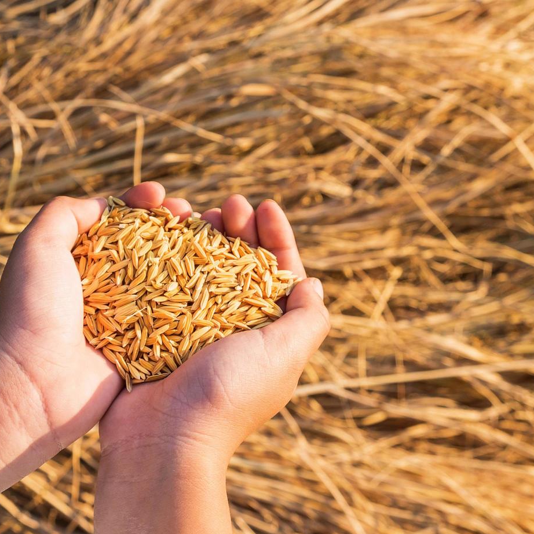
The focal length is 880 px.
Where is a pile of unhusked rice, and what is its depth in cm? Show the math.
Pixel: (169, 288)
Edges: (84, 288), (292, 288)
Span in the image = 292 - 84 = 208 px
Actual span ≈ 8.8 cm
Distance = focal length · actual span / span in the image = 880 · 8.8 / 208 = 37.2 cm
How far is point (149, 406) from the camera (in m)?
0.35
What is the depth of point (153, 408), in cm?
34.6
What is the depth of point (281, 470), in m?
0.48
